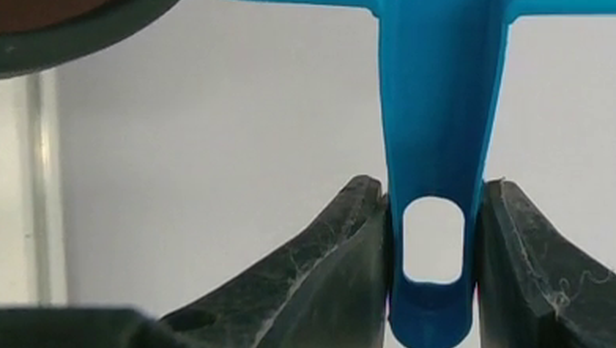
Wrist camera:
<question>Looking at this photo, is pixel (241, 257) or pixel (561, 93) farther from where the picture was taken?</question>
<answer>pixel (241, 257)</answer>
<question>Looking at this photo, is pixel (125, 92) or pixel (566, 310) farther from where the picture was taken?</question>
<answer>pixel (125, 92)</answer>
<question>Tell me if pixel (11, 118) is beyond 20 centimetres from the camera. Return a boolean.</question>
<answer>true</answer>
